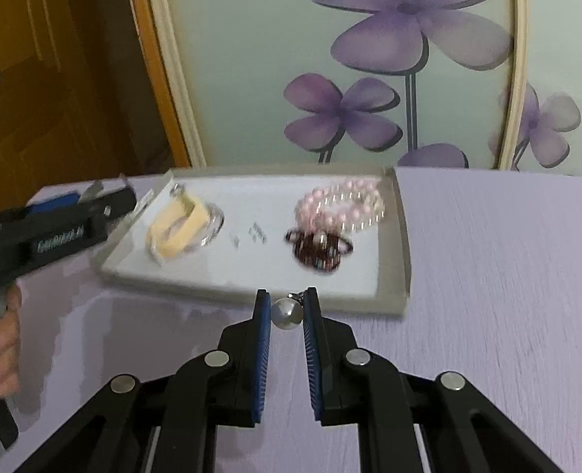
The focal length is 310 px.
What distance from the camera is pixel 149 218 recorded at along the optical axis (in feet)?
1.15

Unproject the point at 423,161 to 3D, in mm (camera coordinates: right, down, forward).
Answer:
(331, -185, 704)

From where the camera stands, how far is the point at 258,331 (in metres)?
0.09

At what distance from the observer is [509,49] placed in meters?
0.46

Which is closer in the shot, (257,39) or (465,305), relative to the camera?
(465,305)

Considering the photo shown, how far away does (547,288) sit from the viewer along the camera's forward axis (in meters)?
0.20

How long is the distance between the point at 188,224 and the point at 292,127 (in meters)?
0.49

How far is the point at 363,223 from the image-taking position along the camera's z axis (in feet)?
0.96

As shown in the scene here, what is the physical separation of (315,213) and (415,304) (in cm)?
13.5

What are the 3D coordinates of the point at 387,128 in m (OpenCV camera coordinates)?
(0.228, -0.250, 0.666)

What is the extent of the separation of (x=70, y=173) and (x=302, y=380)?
1.63 metres

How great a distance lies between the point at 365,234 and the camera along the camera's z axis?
0.29 m

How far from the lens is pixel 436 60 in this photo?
534mm

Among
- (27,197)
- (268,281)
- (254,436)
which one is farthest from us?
(27,197)

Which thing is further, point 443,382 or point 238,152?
point 238,152

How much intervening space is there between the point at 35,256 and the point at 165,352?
0.462 feet

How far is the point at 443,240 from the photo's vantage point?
27.3cm

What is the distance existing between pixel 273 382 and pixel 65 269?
294 mm

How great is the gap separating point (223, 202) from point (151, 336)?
18.6 cm

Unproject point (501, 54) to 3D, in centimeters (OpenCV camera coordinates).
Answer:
(47.6, -39.9, 47.9)

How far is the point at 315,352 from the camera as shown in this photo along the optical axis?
0.09m

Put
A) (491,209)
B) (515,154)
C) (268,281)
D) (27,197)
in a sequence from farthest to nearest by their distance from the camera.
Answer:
(27,197) → (515,154) → (491,209) → (268,281)

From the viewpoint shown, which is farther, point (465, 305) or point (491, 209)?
point (491, 209)
